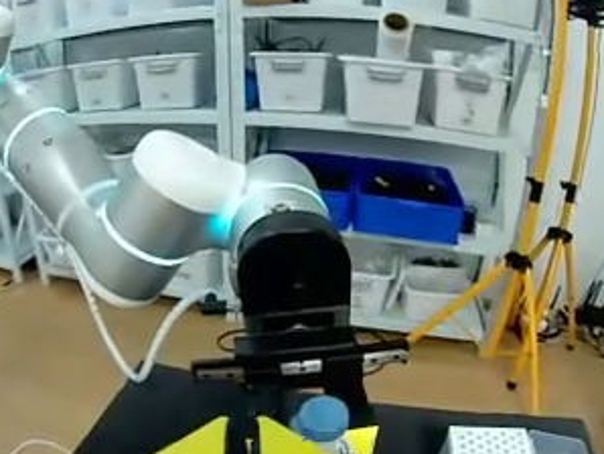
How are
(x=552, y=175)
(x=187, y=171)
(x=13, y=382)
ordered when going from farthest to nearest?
(x=552, y=175) > (x=13, y=382) > (x=187, y=171)

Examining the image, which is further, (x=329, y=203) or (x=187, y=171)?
(x=329, y=203)

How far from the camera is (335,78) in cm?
166.0

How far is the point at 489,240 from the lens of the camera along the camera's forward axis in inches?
64.26

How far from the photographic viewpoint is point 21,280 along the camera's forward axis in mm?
2142

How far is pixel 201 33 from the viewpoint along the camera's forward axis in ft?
6.339

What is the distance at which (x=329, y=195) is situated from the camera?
159.3 centimetres

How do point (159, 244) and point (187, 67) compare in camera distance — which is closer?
point (159, 244)

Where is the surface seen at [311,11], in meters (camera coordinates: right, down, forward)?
(0.052, -0.766, 1.385)

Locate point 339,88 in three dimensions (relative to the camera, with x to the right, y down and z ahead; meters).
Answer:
(0.160, -0.561, 1.668)

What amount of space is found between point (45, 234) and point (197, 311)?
0.933 metres

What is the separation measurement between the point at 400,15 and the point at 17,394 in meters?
1.996

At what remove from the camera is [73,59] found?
2.072 metres

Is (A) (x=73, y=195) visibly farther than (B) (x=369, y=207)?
No

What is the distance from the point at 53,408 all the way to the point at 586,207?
8.702 ft

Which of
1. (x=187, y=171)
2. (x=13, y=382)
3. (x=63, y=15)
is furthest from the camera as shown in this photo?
(x=63, y=15)

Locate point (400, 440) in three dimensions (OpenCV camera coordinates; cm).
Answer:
(13.1, 26.4, 48.3)

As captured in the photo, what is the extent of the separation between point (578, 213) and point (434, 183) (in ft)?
2.833

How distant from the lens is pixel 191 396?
53.6cm

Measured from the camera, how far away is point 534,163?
4.569 feet

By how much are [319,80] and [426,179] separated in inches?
29.10

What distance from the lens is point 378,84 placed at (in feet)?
4.524

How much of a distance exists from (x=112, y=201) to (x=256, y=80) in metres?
1.384
